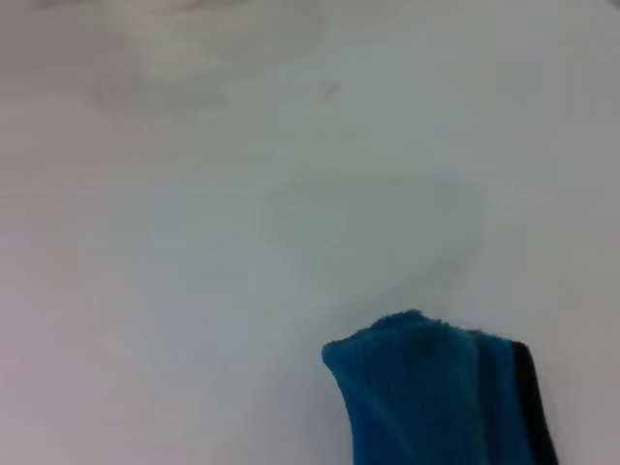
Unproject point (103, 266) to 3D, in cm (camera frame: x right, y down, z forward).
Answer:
(-9.3, 1.4, 25.8)

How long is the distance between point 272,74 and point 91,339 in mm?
169

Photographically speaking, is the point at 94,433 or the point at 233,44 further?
the point at 233,44

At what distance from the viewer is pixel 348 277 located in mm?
257

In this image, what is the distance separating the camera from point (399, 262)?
261 millimetres

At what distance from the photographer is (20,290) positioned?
0.255 meters

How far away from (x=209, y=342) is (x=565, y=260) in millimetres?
157

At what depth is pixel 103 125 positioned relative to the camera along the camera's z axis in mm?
301

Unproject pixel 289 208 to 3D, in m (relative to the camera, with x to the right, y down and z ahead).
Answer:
(-0.013, -0.012, 0.275)

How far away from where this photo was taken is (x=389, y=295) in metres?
0.252

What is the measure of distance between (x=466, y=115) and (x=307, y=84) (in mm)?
86

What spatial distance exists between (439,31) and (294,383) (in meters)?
0.219

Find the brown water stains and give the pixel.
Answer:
(331, 91)

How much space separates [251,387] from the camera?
0.763ft

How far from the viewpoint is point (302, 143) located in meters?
0.297

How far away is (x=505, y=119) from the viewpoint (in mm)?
304
